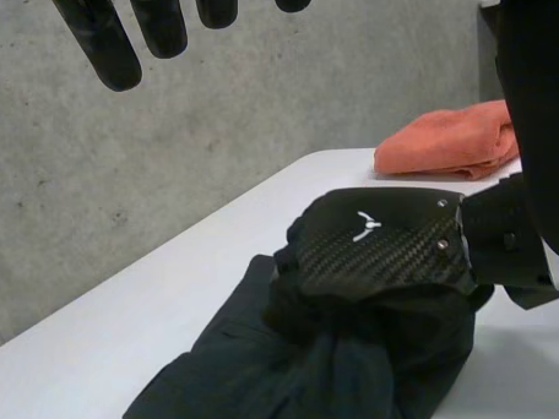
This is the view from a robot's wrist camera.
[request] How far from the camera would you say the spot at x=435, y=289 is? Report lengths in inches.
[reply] About 10.3 in.
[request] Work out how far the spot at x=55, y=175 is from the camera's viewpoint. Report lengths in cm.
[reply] About 67.5 cm.
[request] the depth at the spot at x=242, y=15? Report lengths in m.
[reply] About 0.879 m.
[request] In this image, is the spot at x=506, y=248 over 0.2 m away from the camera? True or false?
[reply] True.
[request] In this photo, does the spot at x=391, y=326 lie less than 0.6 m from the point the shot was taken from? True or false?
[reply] True.
